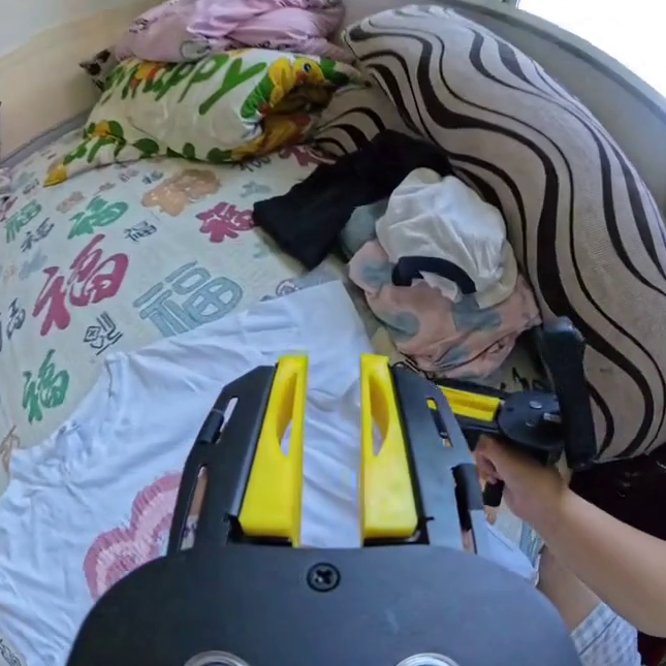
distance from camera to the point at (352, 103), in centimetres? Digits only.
61.7
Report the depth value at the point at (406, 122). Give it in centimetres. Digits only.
46.5
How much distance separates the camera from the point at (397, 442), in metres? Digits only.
0.079
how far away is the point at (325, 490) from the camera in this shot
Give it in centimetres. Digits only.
31.4
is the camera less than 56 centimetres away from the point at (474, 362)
Yes.
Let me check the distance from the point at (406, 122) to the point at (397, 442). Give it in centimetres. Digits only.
59.6
